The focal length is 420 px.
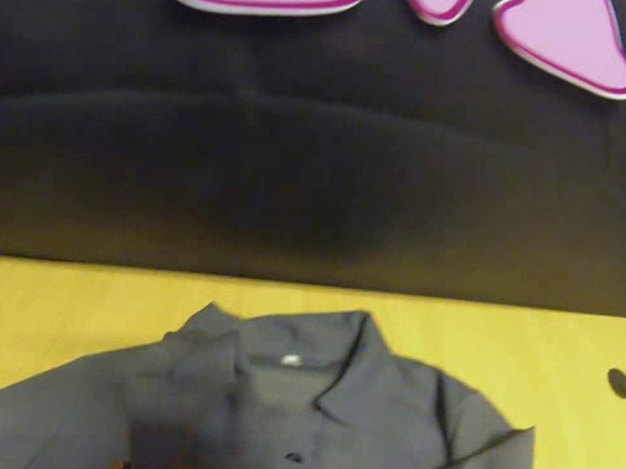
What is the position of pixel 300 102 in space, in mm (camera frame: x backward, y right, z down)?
(-284, -2, -106)

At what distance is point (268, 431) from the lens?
29.9cm

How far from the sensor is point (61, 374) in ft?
0.97

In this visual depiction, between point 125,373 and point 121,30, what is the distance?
0.31 meters

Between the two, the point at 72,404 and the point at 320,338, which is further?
the point at 320,338

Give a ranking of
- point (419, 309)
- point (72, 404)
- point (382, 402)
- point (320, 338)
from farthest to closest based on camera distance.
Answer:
point (419, 309)
point (320, 338)
point (382, 402)
point (72, 404)

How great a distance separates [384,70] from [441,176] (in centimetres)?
11.8

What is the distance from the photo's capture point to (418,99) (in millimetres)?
285

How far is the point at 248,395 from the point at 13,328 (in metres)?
0.27

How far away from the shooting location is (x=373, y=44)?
9.83 inches

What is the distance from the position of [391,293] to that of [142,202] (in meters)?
0.31

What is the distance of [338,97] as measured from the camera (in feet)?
0.92

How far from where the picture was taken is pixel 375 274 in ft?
1.52

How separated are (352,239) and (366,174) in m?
0.09

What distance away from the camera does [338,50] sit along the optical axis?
0.25 meters

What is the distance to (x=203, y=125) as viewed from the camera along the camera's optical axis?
295 mm

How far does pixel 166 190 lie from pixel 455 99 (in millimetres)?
262

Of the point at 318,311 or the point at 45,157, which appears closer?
the point at 45,157

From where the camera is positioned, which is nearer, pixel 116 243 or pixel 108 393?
pixel 108 393

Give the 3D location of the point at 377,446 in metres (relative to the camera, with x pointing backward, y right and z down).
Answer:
(-0.303, 0.070, 0.189)

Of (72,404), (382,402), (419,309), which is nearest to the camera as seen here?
(72,404)

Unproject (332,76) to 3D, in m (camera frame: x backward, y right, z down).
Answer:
(-0.268, 0.023, -0.121)

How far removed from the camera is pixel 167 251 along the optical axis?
430 millimetres
